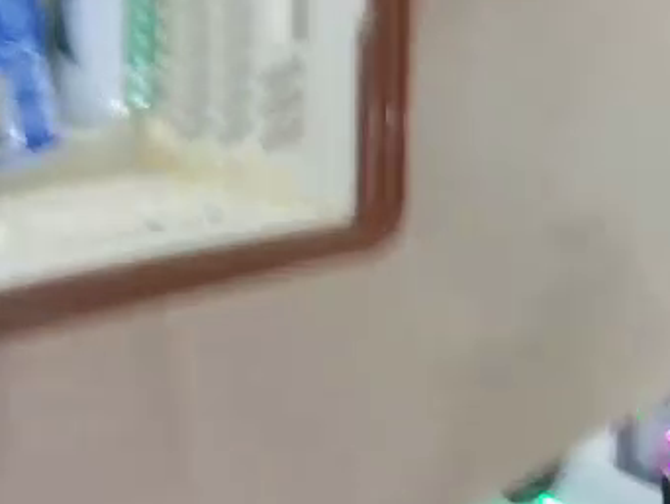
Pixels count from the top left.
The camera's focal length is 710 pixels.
Ranking the shopping basket at (379, 59) and the point at (531, 259) by depth, the farther comes out as the point at (531, 259).
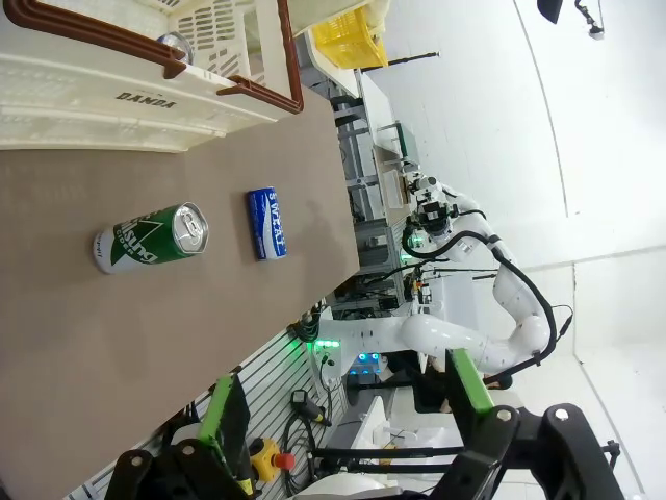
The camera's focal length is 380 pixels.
Ranking the point at (142, 343) and the basket at (125, 104) by depth, the farther comes out as the point at (142, 343).
